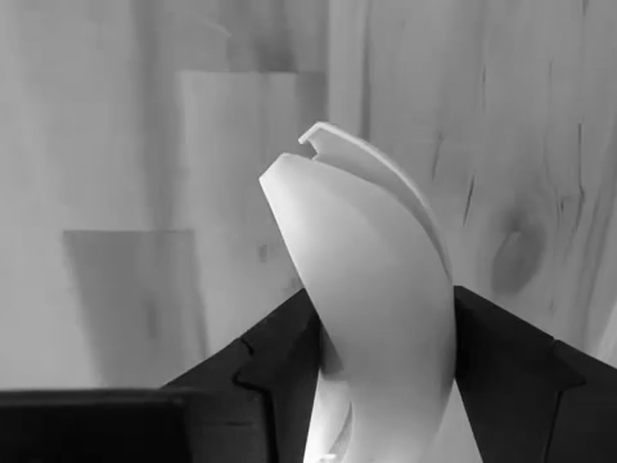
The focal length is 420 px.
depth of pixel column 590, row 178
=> ~12.0 centimetres
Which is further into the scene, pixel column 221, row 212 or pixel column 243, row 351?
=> Pixel column 221, row 212
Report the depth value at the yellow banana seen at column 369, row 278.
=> ~8.4 centimetres
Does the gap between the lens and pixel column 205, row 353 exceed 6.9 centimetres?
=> Yep
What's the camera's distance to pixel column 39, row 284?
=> ~14.6 centimetres
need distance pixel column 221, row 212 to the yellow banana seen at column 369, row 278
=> ~6.4 centimetres
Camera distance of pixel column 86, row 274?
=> ~14.4 centimetres
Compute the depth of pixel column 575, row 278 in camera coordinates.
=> ~13.2 centimetres
